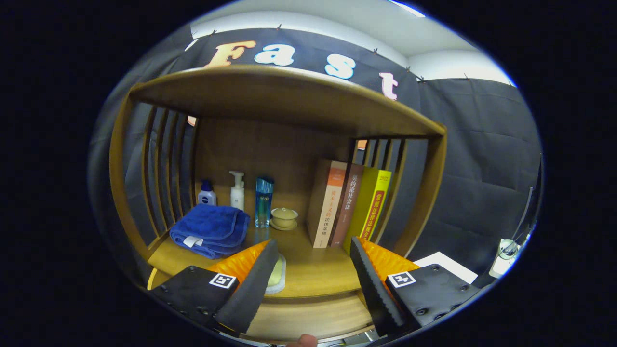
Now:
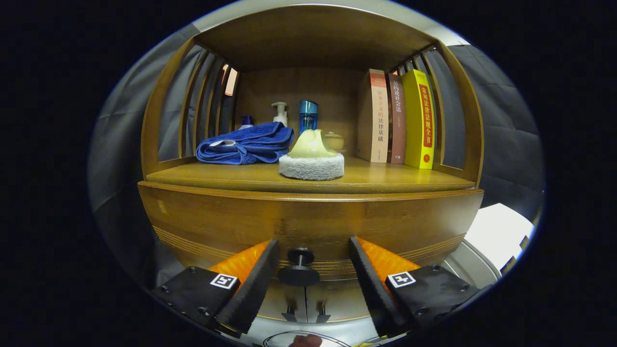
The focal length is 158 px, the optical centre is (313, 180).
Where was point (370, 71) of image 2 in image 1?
[331, 164]
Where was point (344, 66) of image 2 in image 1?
[311, 130]
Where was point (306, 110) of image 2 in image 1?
[262, 188]
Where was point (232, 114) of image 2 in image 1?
[192, 175]
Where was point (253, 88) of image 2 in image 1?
[212, 146]
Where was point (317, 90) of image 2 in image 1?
[276, 159]
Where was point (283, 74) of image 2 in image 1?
[244, 133]
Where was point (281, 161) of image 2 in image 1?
hidden
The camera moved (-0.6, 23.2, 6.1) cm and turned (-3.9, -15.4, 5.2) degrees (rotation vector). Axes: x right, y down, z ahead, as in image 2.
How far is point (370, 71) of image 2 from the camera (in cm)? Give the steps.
Match in image 1: (331, 164)
Lens distortion: too large to triangulate
Estimated depth ≈ 27.5 cm
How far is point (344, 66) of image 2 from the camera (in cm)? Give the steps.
Match in image 1: (311, 130)
Lens distortion: too large to triangulate
Estimated depth ≈ 39.6 cm
